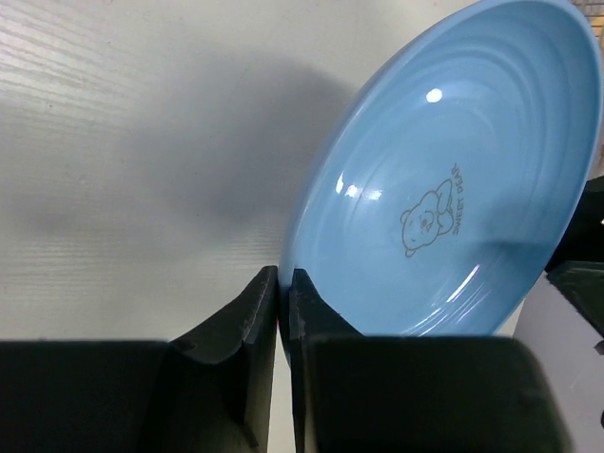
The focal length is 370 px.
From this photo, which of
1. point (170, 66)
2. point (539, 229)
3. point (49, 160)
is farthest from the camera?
point (539, 229)

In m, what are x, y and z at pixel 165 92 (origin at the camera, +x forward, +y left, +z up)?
(0.199, 0.073, 0.072)

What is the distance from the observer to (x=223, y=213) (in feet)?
0.792

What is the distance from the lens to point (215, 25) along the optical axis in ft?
0.679

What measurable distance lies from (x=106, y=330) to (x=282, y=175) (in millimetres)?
148

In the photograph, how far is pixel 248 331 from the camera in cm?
8.3

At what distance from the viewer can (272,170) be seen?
257mm

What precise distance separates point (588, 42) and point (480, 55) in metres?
0.048

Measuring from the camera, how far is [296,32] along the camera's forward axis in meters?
0.241

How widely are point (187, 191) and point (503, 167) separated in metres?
0.176

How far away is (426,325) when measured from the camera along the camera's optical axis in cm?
22.3

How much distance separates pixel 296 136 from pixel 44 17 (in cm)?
15.2

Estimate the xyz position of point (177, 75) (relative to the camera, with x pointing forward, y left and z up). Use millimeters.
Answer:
(201, 68, 82)

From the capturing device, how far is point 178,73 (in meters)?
0.201

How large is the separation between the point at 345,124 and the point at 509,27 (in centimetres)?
8.7

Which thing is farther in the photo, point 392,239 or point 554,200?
point 554,200

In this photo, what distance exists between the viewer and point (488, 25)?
138mm

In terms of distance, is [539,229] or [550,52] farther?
[539,229]

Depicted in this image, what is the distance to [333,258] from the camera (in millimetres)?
162

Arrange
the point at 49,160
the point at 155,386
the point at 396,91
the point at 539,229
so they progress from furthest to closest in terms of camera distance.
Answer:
the point at 539,229 → the point at 49,160 → the point at 396,91 → the point at 155,386

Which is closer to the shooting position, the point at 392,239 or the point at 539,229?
the point at 392,239

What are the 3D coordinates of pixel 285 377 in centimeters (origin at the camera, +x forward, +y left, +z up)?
(32.5, 1.4, -13.3)

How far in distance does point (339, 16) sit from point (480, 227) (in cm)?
17.3
